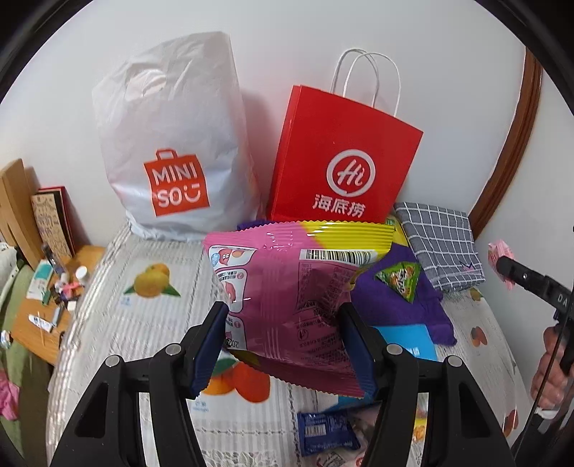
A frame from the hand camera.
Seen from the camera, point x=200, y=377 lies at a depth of 2.7 inches.
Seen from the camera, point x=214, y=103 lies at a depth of 8.2 inches.
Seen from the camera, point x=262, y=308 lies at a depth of 3.9 inches.
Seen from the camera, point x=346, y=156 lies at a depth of 12.3 inches.
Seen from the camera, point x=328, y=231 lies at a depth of 4.0 inches.
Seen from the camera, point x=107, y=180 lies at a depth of 15.0 inches.
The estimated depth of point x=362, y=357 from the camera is 3.0 inches.
